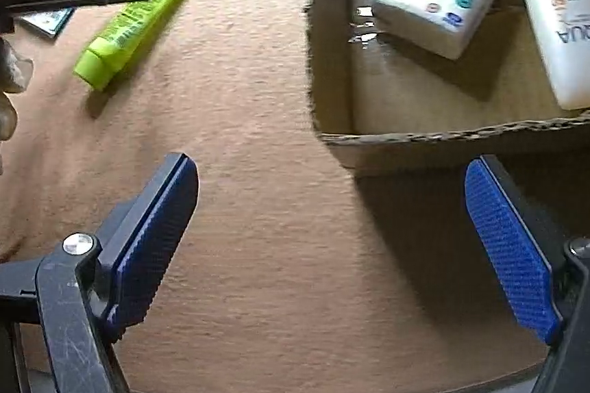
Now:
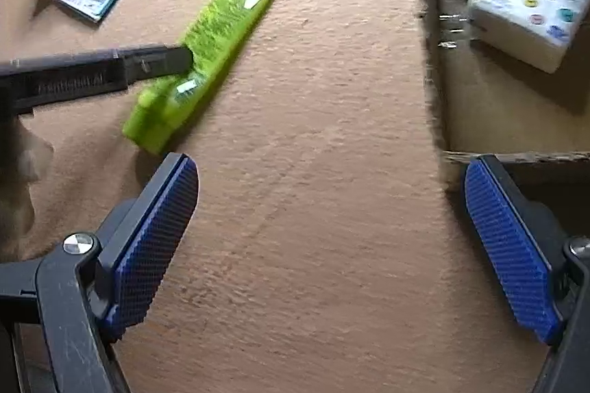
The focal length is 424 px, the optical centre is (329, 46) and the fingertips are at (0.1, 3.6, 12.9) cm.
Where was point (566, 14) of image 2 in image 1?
[463, 0]
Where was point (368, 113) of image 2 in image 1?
[283, 107]
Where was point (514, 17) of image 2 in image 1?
[411, 7]
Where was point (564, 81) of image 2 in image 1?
[473, 68]
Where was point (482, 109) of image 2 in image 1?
[387, 98]
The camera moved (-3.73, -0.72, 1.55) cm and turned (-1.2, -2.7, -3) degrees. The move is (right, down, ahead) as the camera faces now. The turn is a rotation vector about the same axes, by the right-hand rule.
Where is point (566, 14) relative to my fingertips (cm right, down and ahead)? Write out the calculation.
In image 1: (463, 0)
Lens distortion: too large to triangulate
Depth ≈ 18.0 cm
Right of the camera ≈ 11.3 cm
Down from the camera ≈ -1.6 cm
From the fingertips = (right, down, depth) - fingertips = (11.3, -1.6, 18.0) - (0.1, 3.6, 12.9) = (11.2, -5.2, 5.1) cm
Would the fingertips close on that exact spot? no
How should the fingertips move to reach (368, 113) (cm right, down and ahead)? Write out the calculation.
In image 1: (283, 107)
Lens distortion: small
With the camera's turn undone = (283, 107) rotated by (1.2, 2.7, 3) degrees = (300, 96)
Disparity in x = 300 - 368 = -68 px
Pixels from centre = 300 - 329 = -29 px
Depth = (focal length · move right - pixels from centre · move ahead) / disparity = (424 · (-3.73) - (-29) · 1.55) / (-68) = (-1581.52 - (-44.95)) / (-68) = -1536.57 / (-68) = 22.6 cm
Right of the camera = (x - centre x) · depth / focal length = (368 - 329) · 22.6 / 424 = 2.1 cm
Down from the camera = (y - centre y) · depth / focal length = (113 - 46) · 22.6 / 424 = 3.6 cm
From the fingertips = (right, down, depth) - fingertips = (2.1, 3.6, 22.6) - (0.1, 3.6, 12.9) = (2.0, 0.0, 9.7) cm
Would the fingertips close on that exact spot? no
